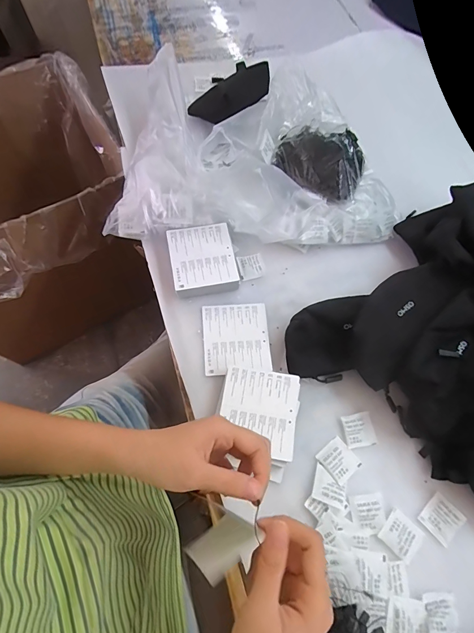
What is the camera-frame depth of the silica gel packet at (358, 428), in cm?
41.6
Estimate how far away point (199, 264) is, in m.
0.47
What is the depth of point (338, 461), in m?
0.40
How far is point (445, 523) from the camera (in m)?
0.38
